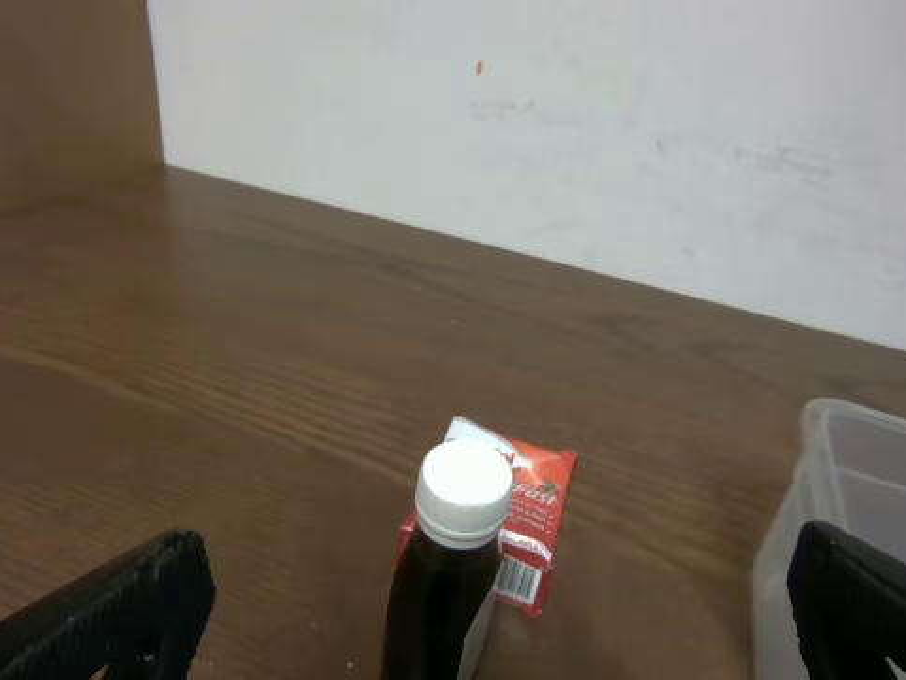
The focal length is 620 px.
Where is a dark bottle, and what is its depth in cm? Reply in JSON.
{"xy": [440, 592], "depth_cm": 19.6}
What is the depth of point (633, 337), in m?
0.52
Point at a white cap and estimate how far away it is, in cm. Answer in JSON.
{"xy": [463, 497], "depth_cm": 18.5}
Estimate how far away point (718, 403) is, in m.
0.46
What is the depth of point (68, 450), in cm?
32.5
